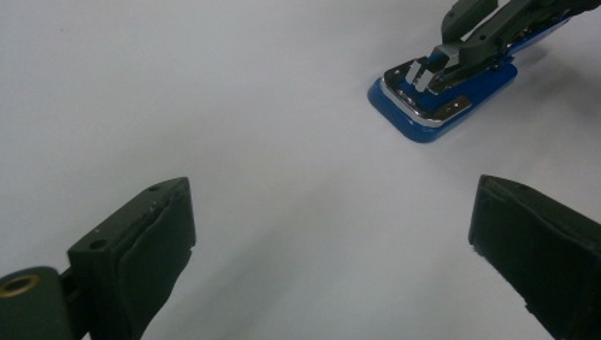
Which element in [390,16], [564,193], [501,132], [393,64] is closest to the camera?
[564,193]

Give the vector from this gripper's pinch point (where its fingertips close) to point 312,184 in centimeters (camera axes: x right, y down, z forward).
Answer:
(-0.3, 0.1, 5.9)

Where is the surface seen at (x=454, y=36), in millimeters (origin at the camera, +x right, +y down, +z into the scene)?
(96, -84, 191)

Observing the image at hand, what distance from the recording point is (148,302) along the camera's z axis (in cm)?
6.6

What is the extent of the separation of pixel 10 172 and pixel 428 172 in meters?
0.226

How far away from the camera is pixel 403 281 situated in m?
0.150

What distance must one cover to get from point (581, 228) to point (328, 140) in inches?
5.48

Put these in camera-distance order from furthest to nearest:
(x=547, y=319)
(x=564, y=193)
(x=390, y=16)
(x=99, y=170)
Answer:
(x=390, y=16), (x=564, y=193), (x=99, y=170), (x=547, y=319)

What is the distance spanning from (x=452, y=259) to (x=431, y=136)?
0.080 meters

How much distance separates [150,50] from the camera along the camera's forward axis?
21.4 centimetres

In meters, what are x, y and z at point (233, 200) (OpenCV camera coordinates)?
(-0.035, 0.016, 0.161)

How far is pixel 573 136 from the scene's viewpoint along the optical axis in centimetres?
23.0

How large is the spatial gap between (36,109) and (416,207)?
22.3cm

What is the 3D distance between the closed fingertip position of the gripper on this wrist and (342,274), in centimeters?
5.5

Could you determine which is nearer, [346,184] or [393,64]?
[346,184]

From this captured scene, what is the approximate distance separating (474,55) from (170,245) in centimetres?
19.6

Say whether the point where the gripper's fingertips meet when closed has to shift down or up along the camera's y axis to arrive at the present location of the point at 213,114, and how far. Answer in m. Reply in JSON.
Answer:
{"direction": "up", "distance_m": 0.042}

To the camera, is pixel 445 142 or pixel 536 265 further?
pixel 445 142

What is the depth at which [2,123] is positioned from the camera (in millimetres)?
165

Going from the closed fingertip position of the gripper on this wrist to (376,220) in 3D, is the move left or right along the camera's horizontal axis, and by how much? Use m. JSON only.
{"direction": "right", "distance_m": 0.031}

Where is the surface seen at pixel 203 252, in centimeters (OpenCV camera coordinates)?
(-4.6, 3.9, 14.4)

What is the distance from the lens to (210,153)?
17.4cm

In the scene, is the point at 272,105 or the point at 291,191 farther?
the point at 272,105

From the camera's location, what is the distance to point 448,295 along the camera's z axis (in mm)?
150

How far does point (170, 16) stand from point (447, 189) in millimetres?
236

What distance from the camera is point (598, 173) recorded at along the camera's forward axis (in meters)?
0.212

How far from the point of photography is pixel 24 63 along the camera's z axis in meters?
0.191
